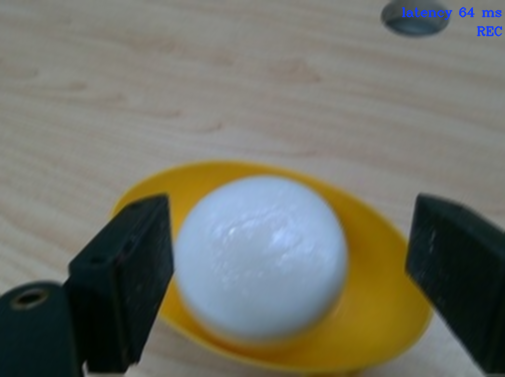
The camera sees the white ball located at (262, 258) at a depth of 132 mm.
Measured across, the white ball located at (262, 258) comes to 61 mm.
